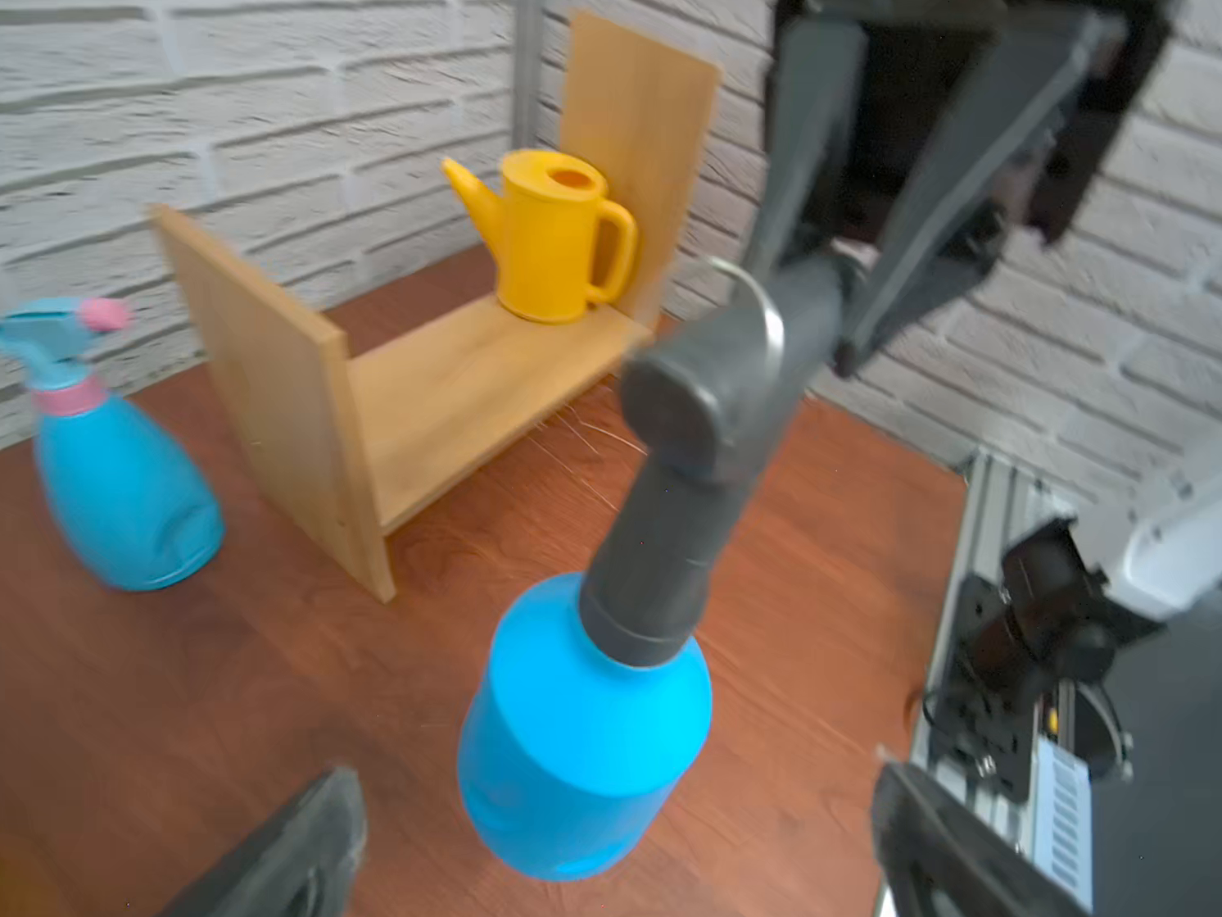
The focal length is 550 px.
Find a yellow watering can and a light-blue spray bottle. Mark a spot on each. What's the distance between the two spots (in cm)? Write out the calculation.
Yellow watering can: at (538, 224), depth ≈ 49.0 cm
Light-blue spray bottle: at (134, 505), depth ≈ 34.8 cm
Offset in the image plane ≈ 32.4 cm
Depth offset = 49.0 - 34.8 = 14.2 cm
Total distance = sqrt(offset in the image plane^2 + depth offset^2) = sqrt(32.4^2 + 14.2^2) = 35.4 cm
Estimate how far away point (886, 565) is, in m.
0.547
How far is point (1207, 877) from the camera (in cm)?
40.1
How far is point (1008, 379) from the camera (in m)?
0.620
